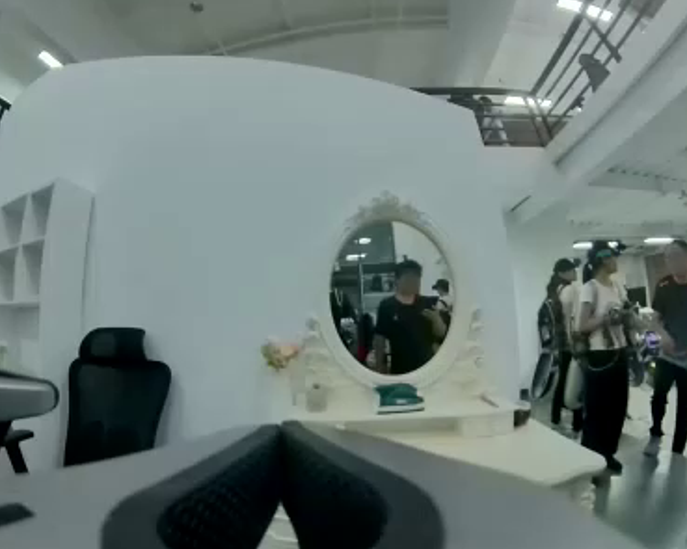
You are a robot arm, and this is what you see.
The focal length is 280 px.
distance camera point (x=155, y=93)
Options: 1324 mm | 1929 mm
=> 1324 mm
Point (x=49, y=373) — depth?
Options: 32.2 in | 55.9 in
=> 32.2 in
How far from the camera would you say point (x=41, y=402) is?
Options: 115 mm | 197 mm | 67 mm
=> 115 mm
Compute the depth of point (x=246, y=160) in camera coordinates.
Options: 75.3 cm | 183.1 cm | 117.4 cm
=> 117.4 cm
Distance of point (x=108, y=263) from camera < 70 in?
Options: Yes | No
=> Yes
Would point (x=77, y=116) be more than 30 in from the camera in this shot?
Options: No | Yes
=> Yes
